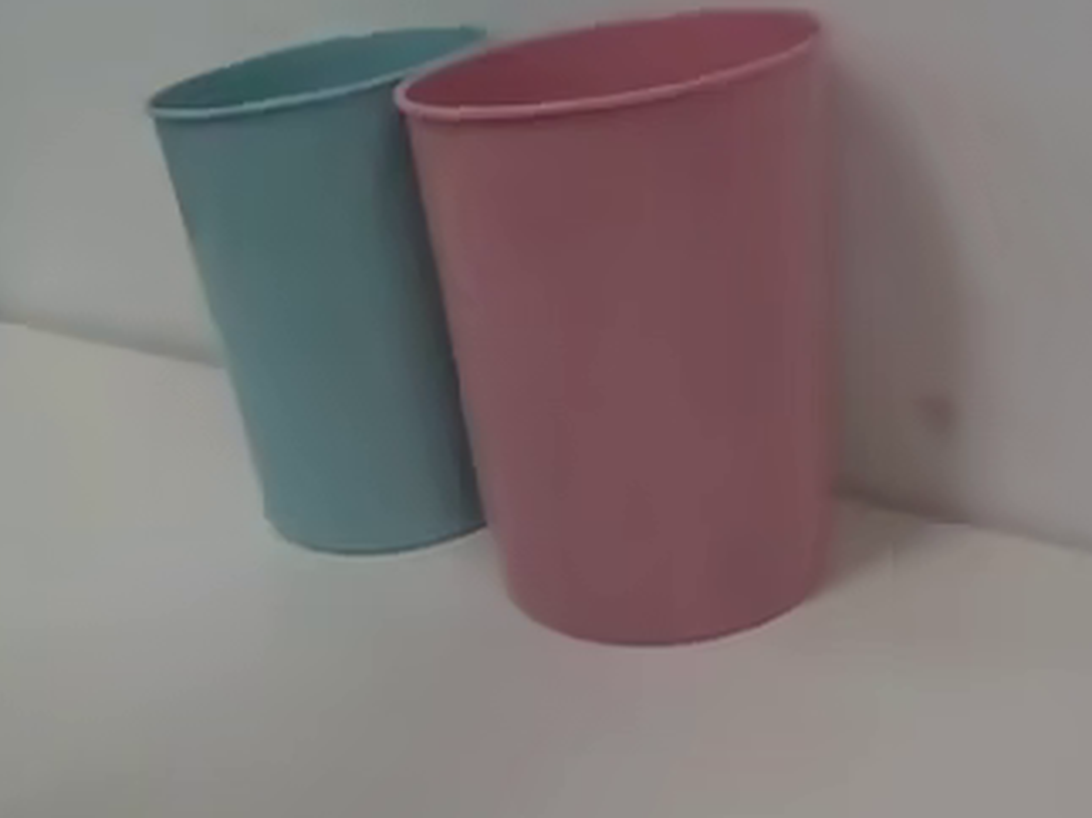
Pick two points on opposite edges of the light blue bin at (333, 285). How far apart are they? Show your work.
Actual span: about 26.3 cm
Edges: (315, 43), (361, 552)
Span in pixels = sqrt((361 - 315)^2 + (552 - 43)^2) = 511 px
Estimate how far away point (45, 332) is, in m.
1.096
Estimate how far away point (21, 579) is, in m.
0.704
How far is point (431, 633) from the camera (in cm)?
58.7
